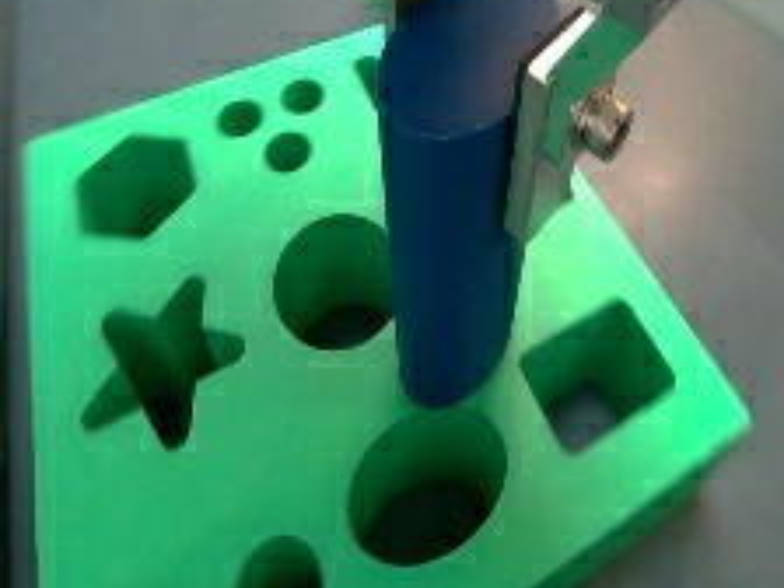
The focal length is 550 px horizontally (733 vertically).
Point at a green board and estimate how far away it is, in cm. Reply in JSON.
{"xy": [239, 495], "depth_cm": 18.1}
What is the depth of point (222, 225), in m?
0.238
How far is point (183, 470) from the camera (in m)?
0.185
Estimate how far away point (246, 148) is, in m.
0.261
